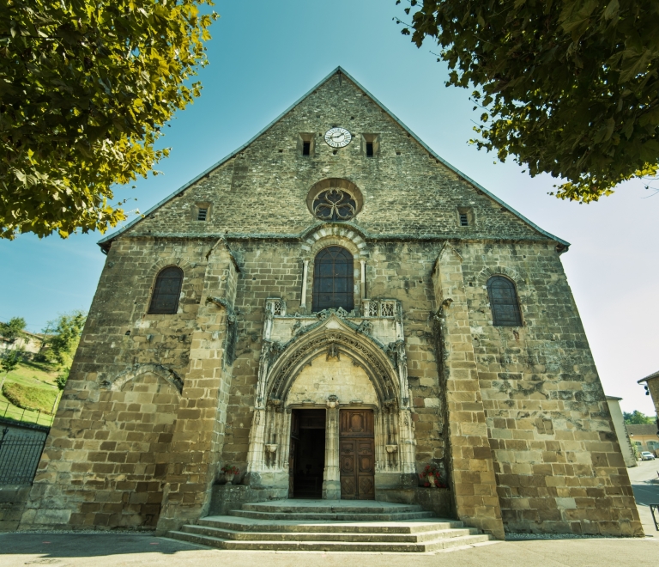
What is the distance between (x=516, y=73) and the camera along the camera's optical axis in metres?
5.21

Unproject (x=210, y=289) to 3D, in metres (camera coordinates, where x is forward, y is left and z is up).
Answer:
(10.26, 3.09, -0.15)

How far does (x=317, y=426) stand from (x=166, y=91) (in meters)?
8.74

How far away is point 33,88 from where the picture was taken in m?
5.23

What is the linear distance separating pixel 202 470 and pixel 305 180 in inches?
347

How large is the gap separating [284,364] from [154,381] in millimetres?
3380

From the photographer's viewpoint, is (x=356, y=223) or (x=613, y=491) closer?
(x=613, y=491)

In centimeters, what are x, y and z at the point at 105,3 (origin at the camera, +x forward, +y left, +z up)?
(641, 365, 454)

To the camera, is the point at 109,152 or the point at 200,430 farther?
the point at 200,430

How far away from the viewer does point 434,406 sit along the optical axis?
9.69 m

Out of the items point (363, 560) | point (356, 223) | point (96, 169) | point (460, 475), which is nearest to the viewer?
point (363, 560)

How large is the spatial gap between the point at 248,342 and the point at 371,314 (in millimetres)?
3398

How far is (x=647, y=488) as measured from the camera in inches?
854

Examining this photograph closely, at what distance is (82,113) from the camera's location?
17.5ft

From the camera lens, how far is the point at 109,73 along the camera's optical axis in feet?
19.3

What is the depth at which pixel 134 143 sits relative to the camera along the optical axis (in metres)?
7.98

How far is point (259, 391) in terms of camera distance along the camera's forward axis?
31.8 feet

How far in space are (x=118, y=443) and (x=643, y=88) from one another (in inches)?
458

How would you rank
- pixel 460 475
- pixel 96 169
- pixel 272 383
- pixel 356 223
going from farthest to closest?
pixel 356 223 → pixel 272 383 → pixel 460 475 → pixel 96 169

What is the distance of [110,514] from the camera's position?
8.98m

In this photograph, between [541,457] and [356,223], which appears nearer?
[541,457]

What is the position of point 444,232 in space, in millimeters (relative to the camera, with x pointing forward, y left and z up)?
(11945, -3471, 1547)

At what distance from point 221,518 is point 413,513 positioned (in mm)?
3871
